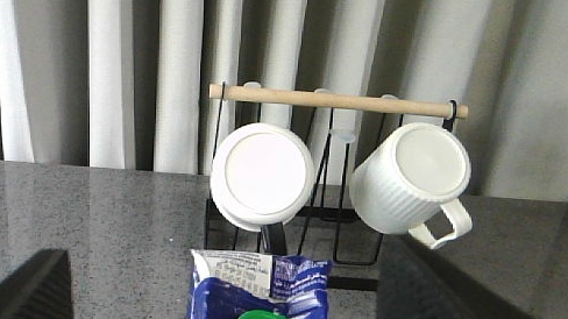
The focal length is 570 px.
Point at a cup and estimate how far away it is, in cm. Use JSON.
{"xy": [416, 176], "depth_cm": 48.4}
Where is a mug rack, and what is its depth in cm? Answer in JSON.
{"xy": [270, 240], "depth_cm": 48.8}
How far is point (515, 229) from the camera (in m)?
0.694
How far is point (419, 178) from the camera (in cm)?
48.4
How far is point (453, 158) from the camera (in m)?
0.494
